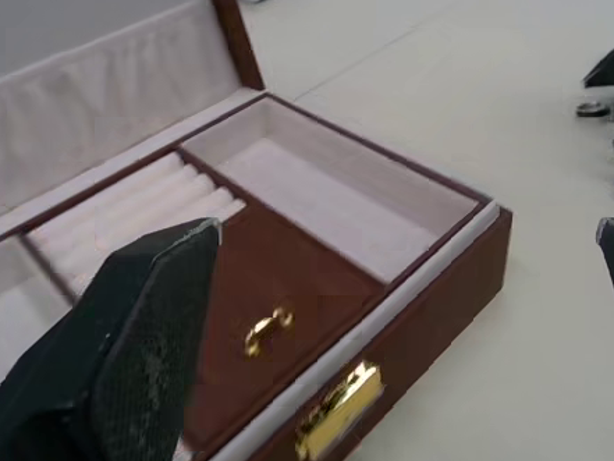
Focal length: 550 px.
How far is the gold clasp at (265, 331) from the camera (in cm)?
19.0
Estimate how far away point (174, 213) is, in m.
0.27
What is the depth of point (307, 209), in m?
0.28
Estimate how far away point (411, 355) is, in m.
0.22
